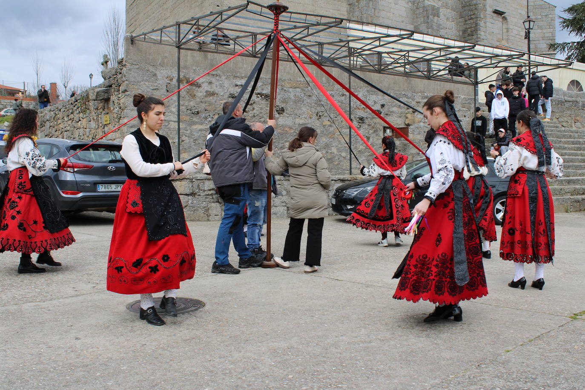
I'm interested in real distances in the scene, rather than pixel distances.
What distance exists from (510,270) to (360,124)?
30.1 ft

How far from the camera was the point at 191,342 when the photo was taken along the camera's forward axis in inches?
134

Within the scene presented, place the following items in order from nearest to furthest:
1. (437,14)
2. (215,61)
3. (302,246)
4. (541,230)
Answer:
(541,230)
(302,246)
(215,61)
(437,14)

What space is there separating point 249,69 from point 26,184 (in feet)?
27.0

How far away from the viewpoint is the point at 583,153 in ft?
54.0

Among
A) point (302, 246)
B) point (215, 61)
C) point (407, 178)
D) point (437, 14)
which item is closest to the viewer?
point (302, 246)

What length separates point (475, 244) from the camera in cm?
374

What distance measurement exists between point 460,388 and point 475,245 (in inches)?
51.4

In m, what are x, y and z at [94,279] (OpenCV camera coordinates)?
(-2.02, 0.86, 5.28)

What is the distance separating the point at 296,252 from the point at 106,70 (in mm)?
8816

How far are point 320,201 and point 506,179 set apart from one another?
610cm

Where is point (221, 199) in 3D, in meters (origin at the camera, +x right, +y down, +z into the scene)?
(-1.43, 0.10, 10.38)

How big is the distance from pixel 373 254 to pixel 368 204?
985mm

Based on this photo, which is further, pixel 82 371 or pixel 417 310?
pixel 417 310

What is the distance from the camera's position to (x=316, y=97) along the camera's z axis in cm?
1384

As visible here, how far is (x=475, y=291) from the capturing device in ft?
12.3

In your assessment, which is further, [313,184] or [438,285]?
[313,184]

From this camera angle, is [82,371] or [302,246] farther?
[302,246]

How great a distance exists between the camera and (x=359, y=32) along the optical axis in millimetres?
23281

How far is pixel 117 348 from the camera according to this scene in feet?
10.8

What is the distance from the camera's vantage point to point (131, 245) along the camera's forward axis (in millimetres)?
3641

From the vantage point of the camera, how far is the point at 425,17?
30.8m

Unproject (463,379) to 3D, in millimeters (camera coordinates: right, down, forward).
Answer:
(921, 996, 2793)
